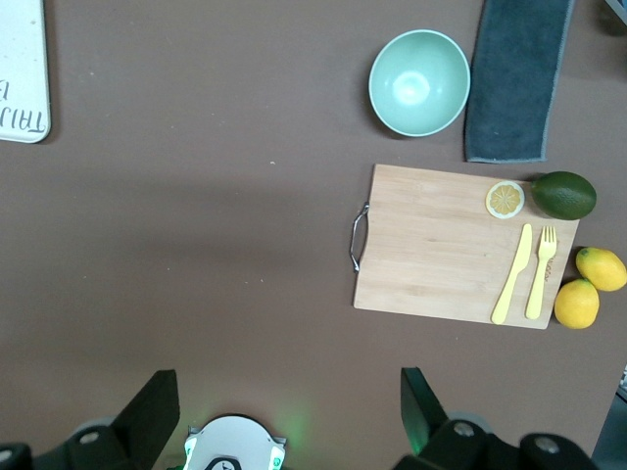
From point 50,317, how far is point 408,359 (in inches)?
24.64

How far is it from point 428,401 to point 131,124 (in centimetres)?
59.0

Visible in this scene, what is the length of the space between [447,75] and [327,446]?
667 millimetres

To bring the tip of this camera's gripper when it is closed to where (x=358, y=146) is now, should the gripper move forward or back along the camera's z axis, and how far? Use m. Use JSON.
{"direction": "forward", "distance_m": 0.408}

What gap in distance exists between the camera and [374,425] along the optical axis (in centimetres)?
69.7

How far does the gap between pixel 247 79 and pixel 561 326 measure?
0.650 meters

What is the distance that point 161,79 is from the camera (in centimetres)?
55.1

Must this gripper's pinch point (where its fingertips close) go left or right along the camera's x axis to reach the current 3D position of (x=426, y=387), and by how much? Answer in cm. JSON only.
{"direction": "right", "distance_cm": 4.9}

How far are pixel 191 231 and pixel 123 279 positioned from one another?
147 millimetres

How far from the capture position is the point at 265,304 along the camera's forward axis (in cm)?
63.8

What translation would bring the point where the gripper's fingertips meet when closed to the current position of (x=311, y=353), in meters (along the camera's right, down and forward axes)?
(0.003, 0.145, 0.497)

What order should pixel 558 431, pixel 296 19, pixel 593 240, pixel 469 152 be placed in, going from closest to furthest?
pixel 296 19
pixel 469 152
pixel 593 240
pixel 558 431

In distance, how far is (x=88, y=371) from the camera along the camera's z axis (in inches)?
26.67

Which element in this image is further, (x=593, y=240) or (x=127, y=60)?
(x=593, y=240)

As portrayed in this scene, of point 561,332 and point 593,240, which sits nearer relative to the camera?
point 593,240

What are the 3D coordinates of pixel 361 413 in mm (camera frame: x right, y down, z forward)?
(83, 324, 690)

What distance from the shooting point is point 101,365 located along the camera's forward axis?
2.211 ft

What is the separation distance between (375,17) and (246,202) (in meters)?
0.325

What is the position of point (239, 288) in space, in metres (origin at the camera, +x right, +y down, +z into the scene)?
(-0.127, 0.086, 0.631)

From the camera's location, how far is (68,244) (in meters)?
0.616

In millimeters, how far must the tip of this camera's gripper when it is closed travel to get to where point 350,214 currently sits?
449

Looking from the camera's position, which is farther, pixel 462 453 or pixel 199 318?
pixel 199 318

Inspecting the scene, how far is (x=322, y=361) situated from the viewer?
0.664 m

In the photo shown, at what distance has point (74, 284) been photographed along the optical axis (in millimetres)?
635

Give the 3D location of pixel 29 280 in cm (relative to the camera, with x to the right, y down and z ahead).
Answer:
(-48.3, 7.4, 63.4)

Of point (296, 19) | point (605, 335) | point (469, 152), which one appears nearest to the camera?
point (296, 19)

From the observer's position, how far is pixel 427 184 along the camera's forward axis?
0.575 metres
